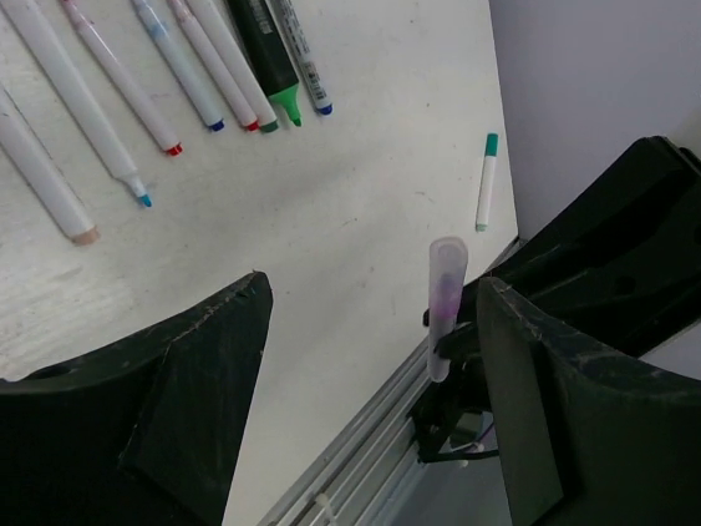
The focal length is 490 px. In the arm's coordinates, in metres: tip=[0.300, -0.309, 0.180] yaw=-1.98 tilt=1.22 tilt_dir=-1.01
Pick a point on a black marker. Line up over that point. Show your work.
Black marker: pixel (255, 15)
Where the gripper would land: (100, 266)
Error right in the image: about 0.079 m
Error up in the image: about 0.149 m
Image right, in the arm's axes = (cos(yaw), sin(yaw)) = (cos(-1.98), sin(-1.98)) = (-0.398, -0.917)
Image up, in the arm's axes = (-sin(yaw), cos(yaw)) = (0.917, -0.398)
Move = error right * image right + error up * image up = 0.079 * (-0.398, -0.917) + 0.149 * (0.917, -0.398) = (0.105, -0.132) m
New position = tip + move = (0.300, -0.309) + (0.105, -0.132) = (0.405, -0.441) m
Distance to move = sqrt(0.105^2 + (-0.132)^2) = 0.169 m
Already lined up (within 0.02 m)? 0.169 >= 0.02, so no
